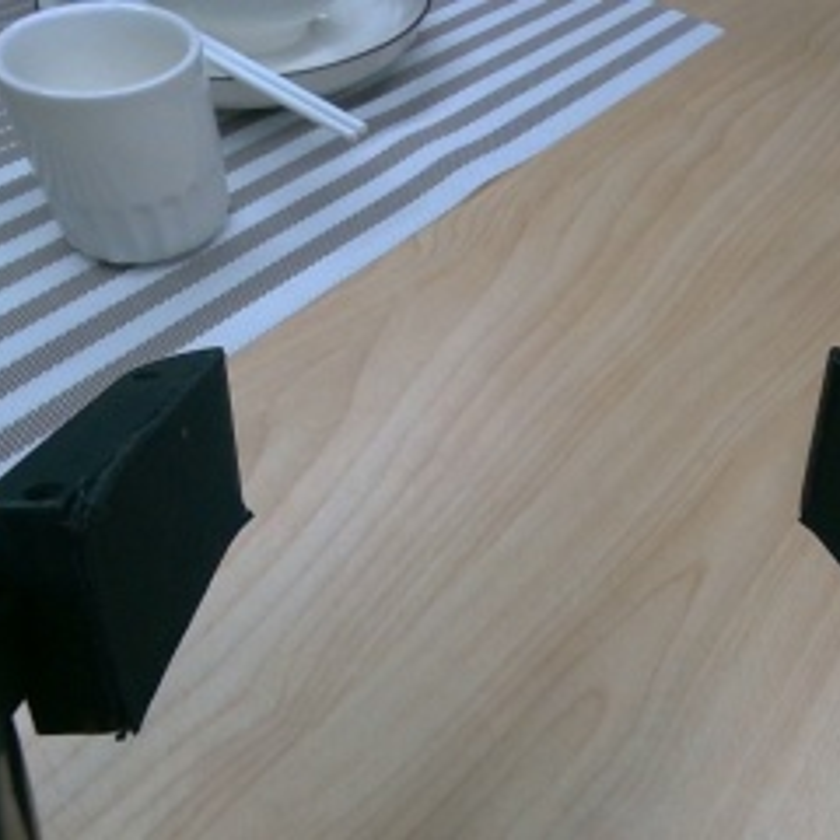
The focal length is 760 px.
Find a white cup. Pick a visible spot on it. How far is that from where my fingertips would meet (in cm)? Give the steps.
Where the fingertips would meet: at (509, 387), depth ≈ 10.8 cm
White cup: at (96, 61), depth ≈ 26.8 cm
Forward = object depth - fingertip depth = 26.8 - 10.8 = 16.0 cm
Right of the fingertips ≈ -14.0 cm
Down from the fingertips ≈ -12.3 cm
Straight-line distance = sqrt(forward^2 + right^2 + down^2) = sqrt(16.0^2 + (-14.0)^2 + (-12.3)^2) = 24.6 cm
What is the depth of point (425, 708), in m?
0.19
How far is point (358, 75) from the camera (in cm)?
33.3
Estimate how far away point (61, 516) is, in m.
0.07
